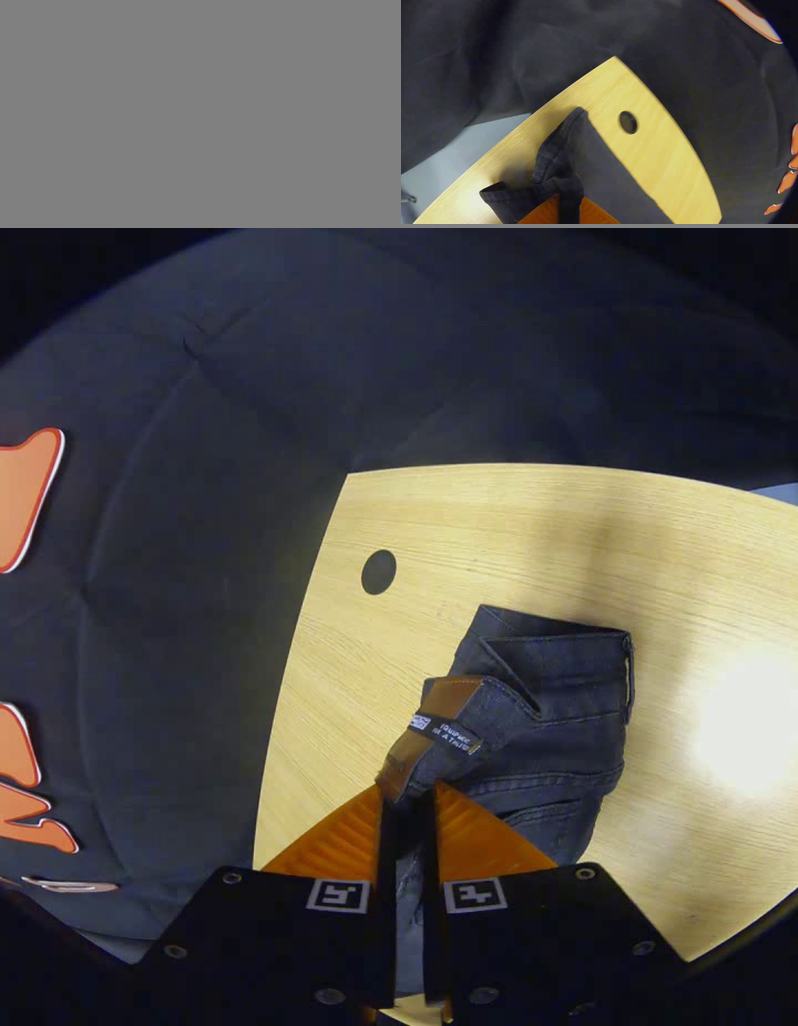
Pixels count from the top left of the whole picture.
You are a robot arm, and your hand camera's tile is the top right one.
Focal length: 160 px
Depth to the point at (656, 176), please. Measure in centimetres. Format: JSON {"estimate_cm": 35.0}
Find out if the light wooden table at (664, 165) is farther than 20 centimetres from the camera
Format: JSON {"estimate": true}
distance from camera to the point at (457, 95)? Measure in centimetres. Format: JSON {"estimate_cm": 42.7}
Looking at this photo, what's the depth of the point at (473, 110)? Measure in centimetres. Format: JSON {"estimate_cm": 60.6}
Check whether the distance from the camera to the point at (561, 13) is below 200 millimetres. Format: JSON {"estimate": false}
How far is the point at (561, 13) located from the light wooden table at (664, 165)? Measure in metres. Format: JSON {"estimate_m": 0.600}
